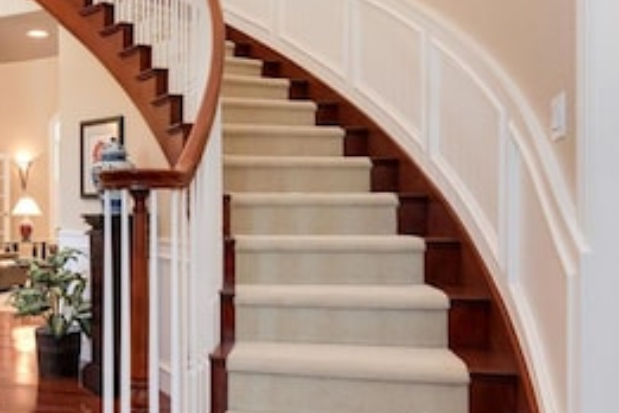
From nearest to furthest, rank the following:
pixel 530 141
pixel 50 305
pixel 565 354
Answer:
pixel 565 354 → pixel 530 141 → pixel 50 305

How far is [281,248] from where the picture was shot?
2673 mm

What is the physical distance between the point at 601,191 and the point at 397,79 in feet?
6.77

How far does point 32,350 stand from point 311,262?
3.07 meters

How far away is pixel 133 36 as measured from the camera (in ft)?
12.9

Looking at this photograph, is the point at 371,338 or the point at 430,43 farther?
the point at 430,43

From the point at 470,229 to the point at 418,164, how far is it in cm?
58

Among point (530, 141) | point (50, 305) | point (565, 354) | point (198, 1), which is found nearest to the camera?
point (565, 354)

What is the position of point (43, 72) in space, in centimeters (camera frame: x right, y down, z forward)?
(-480, -242, 1065)

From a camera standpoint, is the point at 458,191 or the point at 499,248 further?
the point at 458,191

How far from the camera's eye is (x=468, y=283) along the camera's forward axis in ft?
9.12

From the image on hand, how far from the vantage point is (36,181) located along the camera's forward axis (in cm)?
1083

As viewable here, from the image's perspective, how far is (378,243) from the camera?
276 cm

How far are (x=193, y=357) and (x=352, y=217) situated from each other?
1275mm

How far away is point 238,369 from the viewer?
7.20 feet

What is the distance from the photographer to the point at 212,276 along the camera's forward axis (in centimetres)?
230

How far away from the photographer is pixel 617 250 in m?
1.58

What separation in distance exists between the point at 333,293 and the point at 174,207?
0.78 m

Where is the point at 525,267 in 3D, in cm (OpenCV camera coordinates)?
(65, 19, 223)

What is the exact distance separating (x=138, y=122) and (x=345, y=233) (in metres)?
1.96

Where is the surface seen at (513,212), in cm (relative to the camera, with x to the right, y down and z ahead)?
(66, 2, 237)

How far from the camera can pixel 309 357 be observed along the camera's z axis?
2.23 m

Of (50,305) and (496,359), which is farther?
(50,305)
